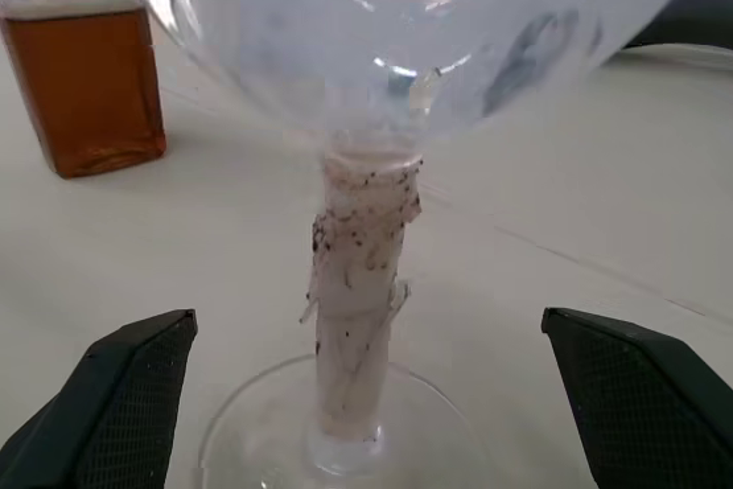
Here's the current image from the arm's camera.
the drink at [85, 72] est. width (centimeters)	5.7
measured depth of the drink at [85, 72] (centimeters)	22.7
